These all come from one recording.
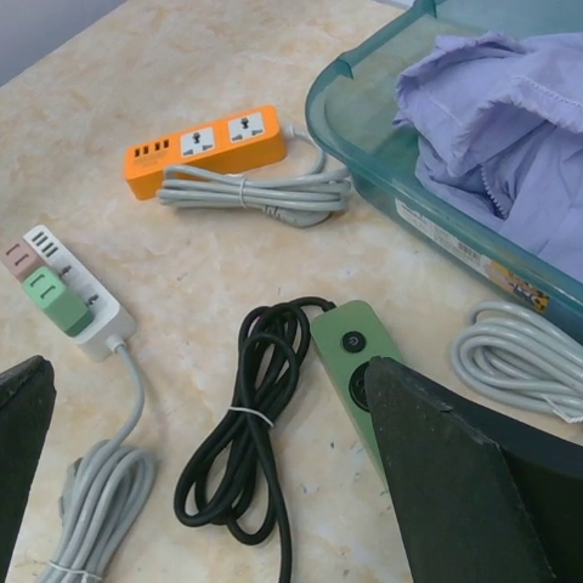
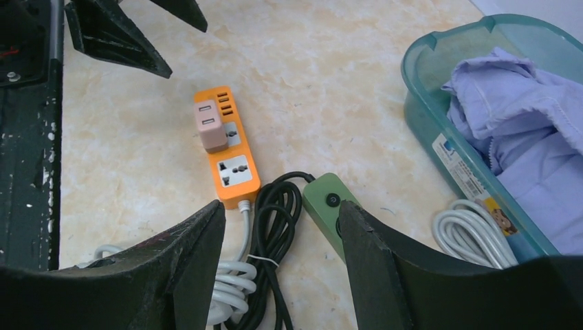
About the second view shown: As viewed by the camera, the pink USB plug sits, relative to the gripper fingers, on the left.
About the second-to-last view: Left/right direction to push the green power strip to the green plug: left.
